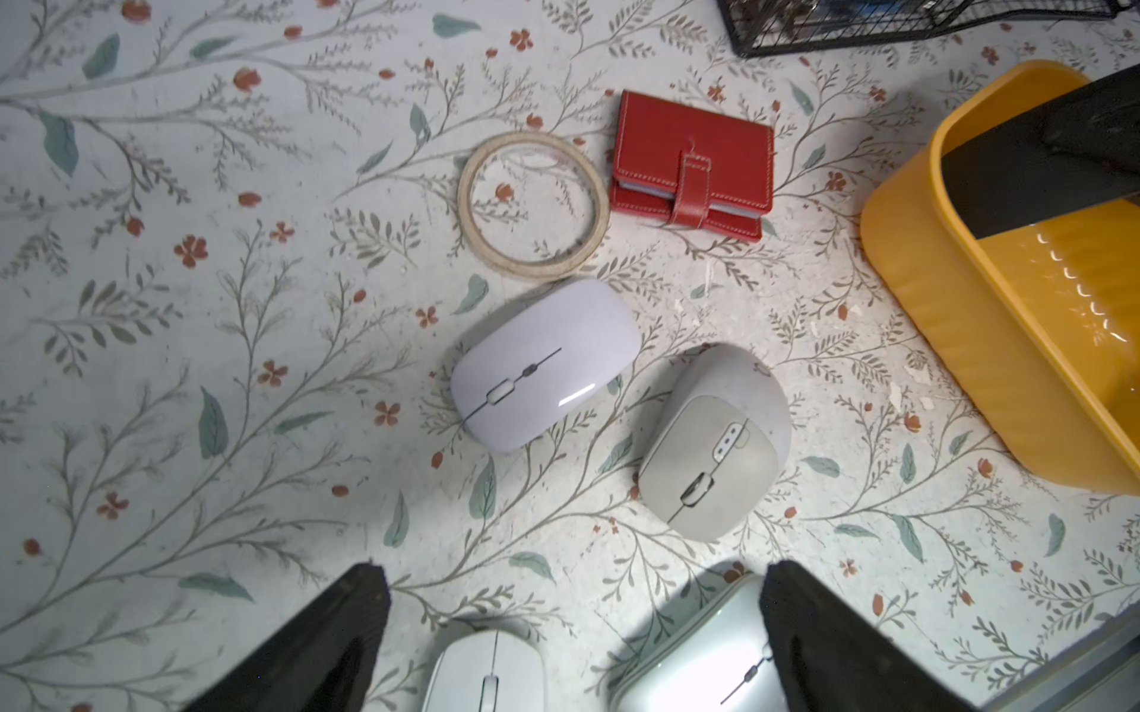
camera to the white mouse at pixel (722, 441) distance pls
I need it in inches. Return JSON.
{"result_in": 7.9}
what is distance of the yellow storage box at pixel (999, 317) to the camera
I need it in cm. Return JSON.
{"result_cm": 21.9}
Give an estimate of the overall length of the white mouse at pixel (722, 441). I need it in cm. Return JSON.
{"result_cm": 9.6}
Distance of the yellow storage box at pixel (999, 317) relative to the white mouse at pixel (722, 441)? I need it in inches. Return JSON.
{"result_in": 6.7}
